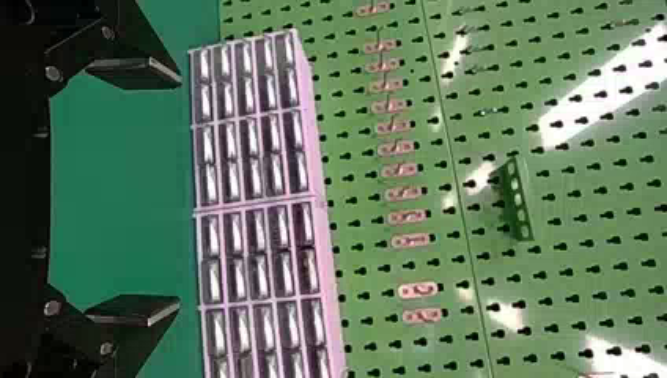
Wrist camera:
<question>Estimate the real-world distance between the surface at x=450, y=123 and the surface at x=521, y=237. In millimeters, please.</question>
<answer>Roughly 270 mm.</answer>
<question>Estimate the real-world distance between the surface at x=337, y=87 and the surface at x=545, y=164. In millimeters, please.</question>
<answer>Roughly 470 mm.</answer>
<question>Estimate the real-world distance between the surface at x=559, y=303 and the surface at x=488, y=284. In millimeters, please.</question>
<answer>Roughly 129 mm.</answer>
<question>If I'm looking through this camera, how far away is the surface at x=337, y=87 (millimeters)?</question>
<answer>The camera is 778 mm from the surface at x=337, y=87.</answer>
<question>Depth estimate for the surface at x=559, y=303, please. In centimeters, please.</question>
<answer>Depth: 64.2 cm.</answer>
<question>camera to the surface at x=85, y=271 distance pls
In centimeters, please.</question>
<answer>The camera is 36.5 cm from the surface at x=85, y=271.</answer>
